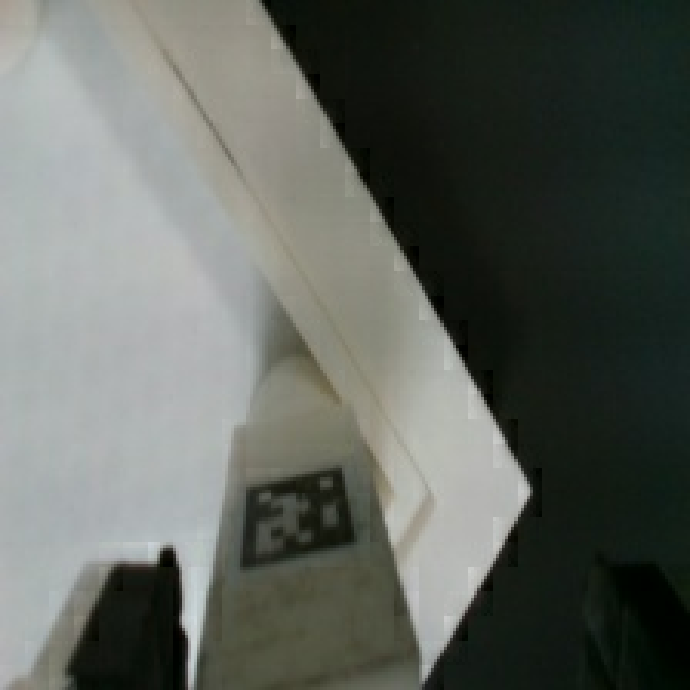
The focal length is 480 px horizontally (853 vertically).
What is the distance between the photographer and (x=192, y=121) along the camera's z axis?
0.375 ft

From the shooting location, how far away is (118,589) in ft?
0.242

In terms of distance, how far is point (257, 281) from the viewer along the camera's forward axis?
14.6cm

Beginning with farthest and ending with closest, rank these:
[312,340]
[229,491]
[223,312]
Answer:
1. [223,312]
2. [312,340]
3. [229,491]

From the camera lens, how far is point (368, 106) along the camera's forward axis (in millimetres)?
145

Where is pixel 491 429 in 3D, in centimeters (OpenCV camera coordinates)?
(3.8, 1.4, 13.3)

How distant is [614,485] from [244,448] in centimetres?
13.1

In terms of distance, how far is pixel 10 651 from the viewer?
150 mm

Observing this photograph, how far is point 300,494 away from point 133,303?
0.243ft

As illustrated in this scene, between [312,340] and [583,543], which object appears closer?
[312,340]

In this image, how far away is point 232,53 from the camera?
0.113m

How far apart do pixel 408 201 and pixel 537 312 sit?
0.048 meters

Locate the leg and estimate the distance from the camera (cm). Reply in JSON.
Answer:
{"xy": [303, 525], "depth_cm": 8.8}

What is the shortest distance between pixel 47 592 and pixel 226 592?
4.05 inches

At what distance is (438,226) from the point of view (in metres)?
0.152

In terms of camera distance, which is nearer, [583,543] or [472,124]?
[472,124]

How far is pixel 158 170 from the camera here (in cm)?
13.8

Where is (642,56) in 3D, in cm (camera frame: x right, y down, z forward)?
(9.2, -5.0, 15.4)
